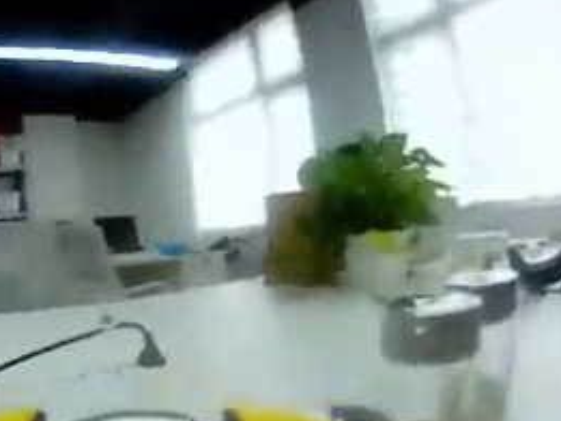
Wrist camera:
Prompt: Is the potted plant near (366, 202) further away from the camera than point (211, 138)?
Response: no

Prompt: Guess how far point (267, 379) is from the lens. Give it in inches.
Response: Somewhere near 18.9 in.

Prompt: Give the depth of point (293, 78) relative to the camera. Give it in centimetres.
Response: Looks like 356.9 cm.

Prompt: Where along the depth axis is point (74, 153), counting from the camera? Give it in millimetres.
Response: Around 5072 mm.

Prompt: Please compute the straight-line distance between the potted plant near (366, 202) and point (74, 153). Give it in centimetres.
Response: It's about 491.5 cm.

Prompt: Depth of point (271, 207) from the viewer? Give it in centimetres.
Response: Depth: 125.3 cm.

